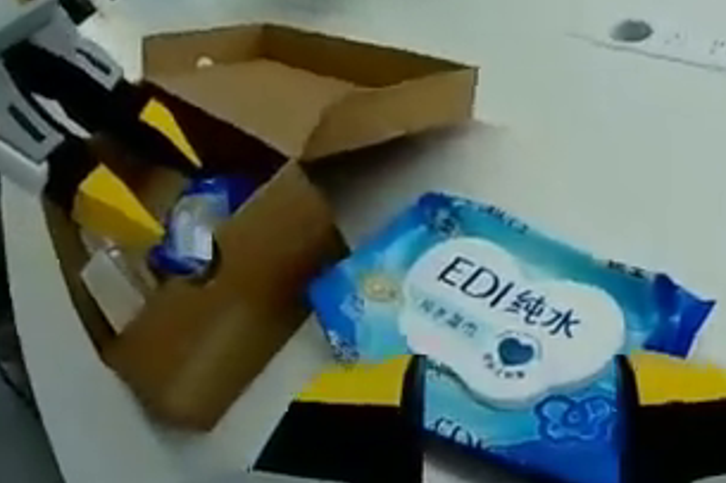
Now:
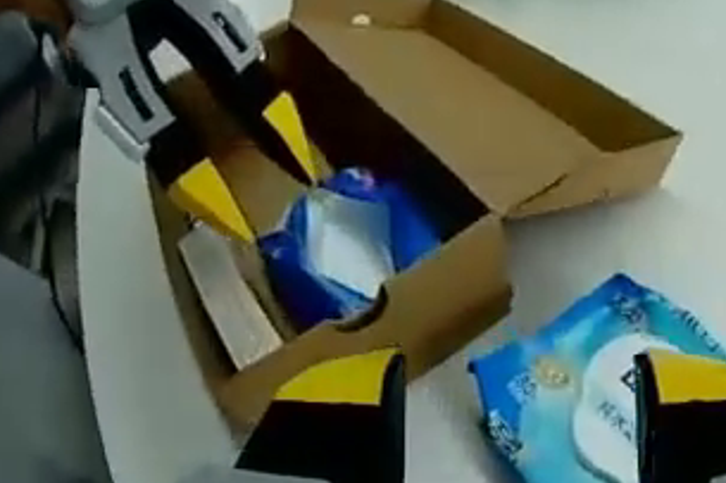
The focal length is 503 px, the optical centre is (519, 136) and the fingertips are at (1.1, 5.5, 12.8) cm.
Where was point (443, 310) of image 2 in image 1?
[280, 258]
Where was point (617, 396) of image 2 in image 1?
[437, 293]
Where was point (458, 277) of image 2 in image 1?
[274, 223]
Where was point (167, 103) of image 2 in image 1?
[56, 127]
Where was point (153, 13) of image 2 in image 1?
[25, 56]
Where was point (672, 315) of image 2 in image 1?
[480, 213]
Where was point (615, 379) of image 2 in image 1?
[432, 280]
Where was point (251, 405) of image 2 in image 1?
[150, 369]
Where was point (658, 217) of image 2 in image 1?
[477, 144]
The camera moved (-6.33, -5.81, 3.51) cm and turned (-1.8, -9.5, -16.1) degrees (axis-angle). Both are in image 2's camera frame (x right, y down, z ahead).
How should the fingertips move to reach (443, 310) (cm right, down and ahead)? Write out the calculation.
In image 1: (280, 258)
Lens distortion: significant, but it mostly cancels in the depth
With the camera's turn undone = (280, 258) rotated by (1.8, 9.5, 16.1) degrees = (356, 179)
Shift in y = 179 - 310 = -131 px
Pixels from centre = 179 - 136 = 43 px
Depth = (focal length * move down - pixels from centre * move ahead) / shift = (503 * (-5.81) - 43 * 3.51) / (-131) = (-2922.43 - 150.93) / (-131) = -3073.36 / (-131) = 23.5 cm
Right of the camera: about -3.7 cm
Down from the camera: about 8.5 cm
From the fingertips = (right, down, depth) - fingertips = (-3.7, 8.5, 23.5) - (1.1, 5.5, 12.8) = (-4.8, 3.0, 10.7) cm
If I closed now, would that point be between the fingertips? no
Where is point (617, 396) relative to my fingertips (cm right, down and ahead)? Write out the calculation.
In image 1: (437, 293)
Lens distortion: too large to triangulate
Depth: about 20.1 cm
Right of the camera: about 4.4 cm
Down from the camera: about 11.7 cm
From the fingertips = (right, down, depth) - fingertips = (4.4, 11.7, 20.1) - (1.1, 5.5, 12.8) = (3.3, 6.2, 7.3) cm
If I closed now, would that point be between the fingertips? no
